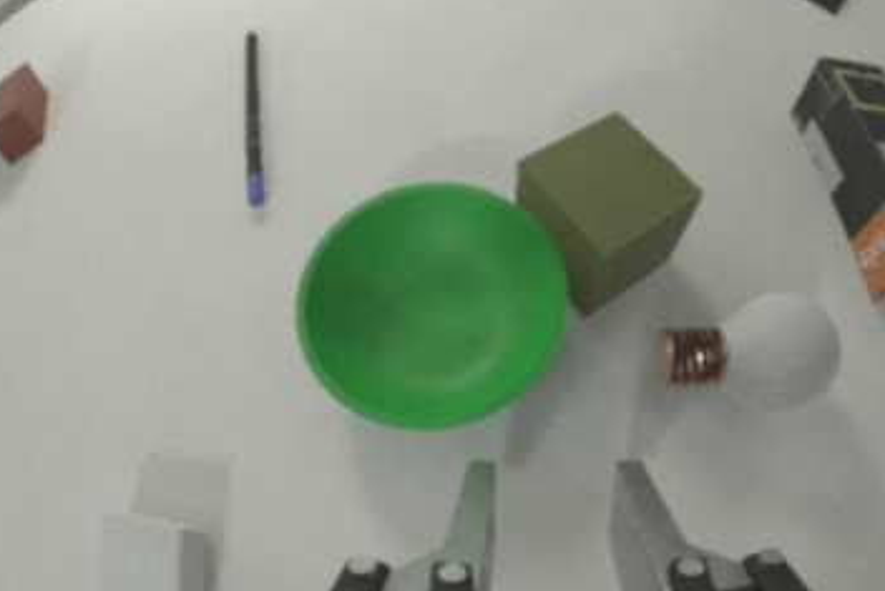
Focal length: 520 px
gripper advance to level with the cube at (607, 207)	3.1 cm
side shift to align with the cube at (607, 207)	1.5 cm right
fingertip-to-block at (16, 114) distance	32.5 cm
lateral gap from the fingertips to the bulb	5.5 cm right
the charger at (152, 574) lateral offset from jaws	11.3 cm left
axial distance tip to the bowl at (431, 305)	4.9 cm
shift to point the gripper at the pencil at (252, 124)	12.3 cm left, 10.6 cm up
